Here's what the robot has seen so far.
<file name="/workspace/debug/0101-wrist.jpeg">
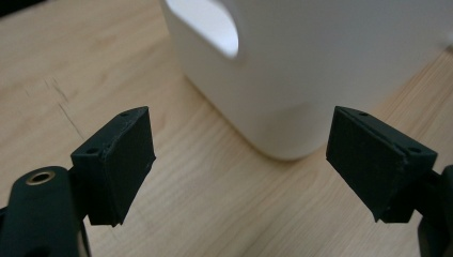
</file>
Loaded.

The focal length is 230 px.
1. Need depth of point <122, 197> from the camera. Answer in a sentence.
Point <122, 197> sits about 7.2 centimetres away.
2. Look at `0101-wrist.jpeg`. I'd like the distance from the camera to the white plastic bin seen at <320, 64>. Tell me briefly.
About 11.3 centimetres from the camera.
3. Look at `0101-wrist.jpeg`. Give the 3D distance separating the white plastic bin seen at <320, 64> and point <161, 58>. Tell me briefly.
Roughly 20.9 centimetres.
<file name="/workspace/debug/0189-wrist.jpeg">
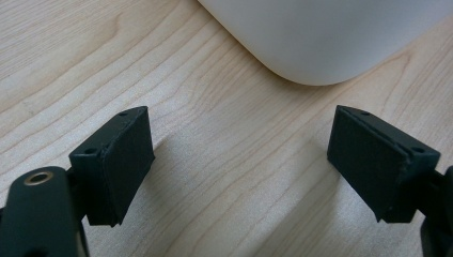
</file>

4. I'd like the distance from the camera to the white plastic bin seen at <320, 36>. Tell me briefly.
8.1 centimetres from the camera.
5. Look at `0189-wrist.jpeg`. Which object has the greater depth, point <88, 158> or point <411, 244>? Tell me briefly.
Probably point <411, 244>.
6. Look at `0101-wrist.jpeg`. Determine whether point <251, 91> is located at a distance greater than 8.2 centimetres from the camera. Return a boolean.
True
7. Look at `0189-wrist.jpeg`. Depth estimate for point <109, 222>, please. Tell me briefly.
Around 7.0 centimetres.
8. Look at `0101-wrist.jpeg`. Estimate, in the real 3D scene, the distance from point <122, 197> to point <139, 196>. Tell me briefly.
Just about 11.6 centimetres.
